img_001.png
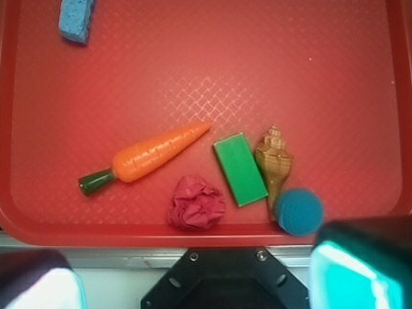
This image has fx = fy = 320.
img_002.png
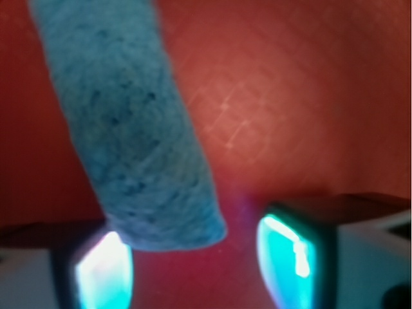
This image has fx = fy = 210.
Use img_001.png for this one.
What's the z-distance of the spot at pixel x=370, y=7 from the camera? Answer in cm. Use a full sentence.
From the lens, the spot at pixel x=370, y=7 is about 31.8cm away.
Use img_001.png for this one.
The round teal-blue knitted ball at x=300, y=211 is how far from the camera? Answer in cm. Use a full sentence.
The depth of the round teal-blue knitted ball at x=300, y=211 is 27.7cm.
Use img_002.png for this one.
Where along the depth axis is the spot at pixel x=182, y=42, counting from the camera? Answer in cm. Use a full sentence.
The spot at pixel x=182, y=42 appears at a camera distance of 6.9cm.
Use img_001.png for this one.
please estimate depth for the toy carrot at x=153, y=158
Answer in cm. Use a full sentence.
The camera is separated from the toy carrot at x=153, y=158 by 27.9cm.
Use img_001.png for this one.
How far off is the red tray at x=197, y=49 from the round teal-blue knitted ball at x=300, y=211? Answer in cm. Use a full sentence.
The distance separating the round teal-blue knitted ball at x=300, y=211 and the red tray at x=197, y=49 is roughly 17.9cm.
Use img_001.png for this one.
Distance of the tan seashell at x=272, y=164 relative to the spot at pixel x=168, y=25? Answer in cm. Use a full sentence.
The distance separating the spot at pixel x=168, y=25 and the tan seashell at x=272, y=164 is roughly 16.7cm.
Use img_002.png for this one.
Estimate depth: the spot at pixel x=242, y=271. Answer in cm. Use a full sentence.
The camera sees the spot at pixel x=242, y=271 at a depth of 7.9cm.
